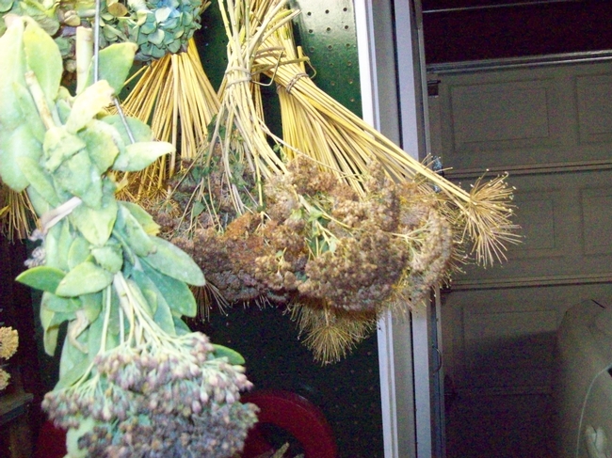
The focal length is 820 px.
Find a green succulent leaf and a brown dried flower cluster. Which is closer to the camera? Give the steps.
Green succulent leaf: at (46, 64), depth ≈ 60.8 cm
Brown dried flower cluster: at (313, 244), depth ≈ 88.6 cm
Compare the depths: 60.8 < 88.6
Closer: green succulent leaf
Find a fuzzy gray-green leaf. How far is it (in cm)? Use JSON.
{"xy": [174, 262], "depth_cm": 62.6}
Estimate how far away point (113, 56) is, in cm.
66.3
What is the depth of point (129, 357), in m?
0.573
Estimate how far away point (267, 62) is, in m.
1.107
